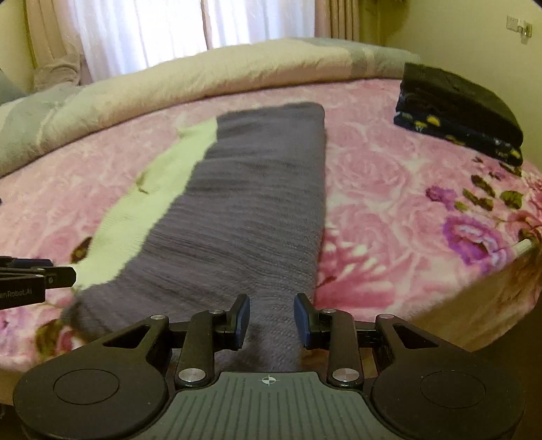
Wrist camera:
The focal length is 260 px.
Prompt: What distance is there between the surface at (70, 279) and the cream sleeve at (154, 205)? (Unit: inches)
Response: 5.5 inches.

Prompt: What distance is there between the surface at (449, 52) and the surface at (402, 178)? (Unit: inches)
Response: 68.3 inches.

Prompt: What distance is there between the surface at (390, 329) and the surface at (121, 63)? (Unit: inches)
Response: 85.8 inches.

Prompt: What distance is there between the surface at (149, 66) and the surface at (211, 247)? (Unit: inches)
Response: 78.0 inches.

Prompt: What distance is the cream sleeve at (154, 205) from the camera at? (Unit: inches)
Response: 11.7 inches.

